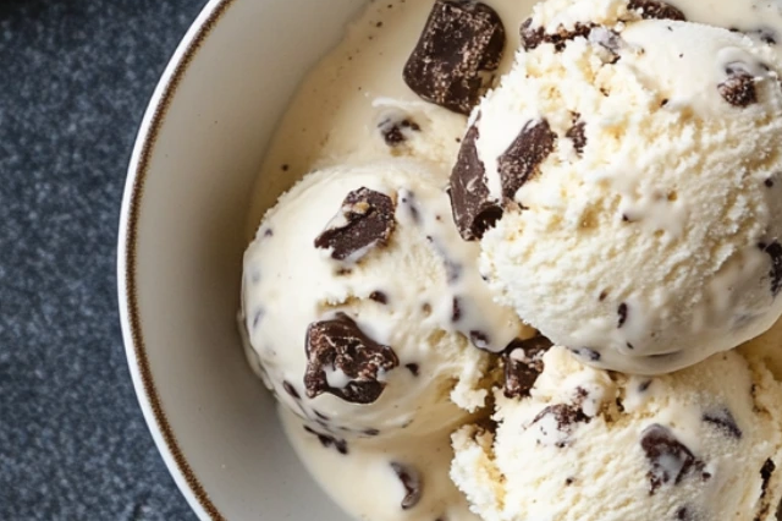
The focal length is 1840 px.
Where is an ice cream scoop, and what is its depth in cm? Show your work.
Location: (642, 182)
Edges: (530, 17), (747, 338)
Size in the image = sqrt((747 - 530)^2 + (338 - 17)^2) = 387 px
Actual size: about 5.5 cm
Distance = focal length * actual size / size in the image = 1840 * 5.5 / 387 = 26.1 cm
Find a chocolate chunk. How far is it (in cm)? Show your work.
Location: (472, 191)
Edges: (467, 127), (475, 240)
Size in the image = sqrt((475 - 467)^2 + (240 - 127)^2) = 113 px
Actual size: about 1.6 cm
Distance = focal length * actual size / size in the image = 1840 * 1.6 / 113 = 26.1 cm
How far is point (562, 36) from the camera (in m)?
0.270
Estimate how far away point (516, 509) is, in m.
0.279
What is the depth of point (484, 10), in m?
0.292
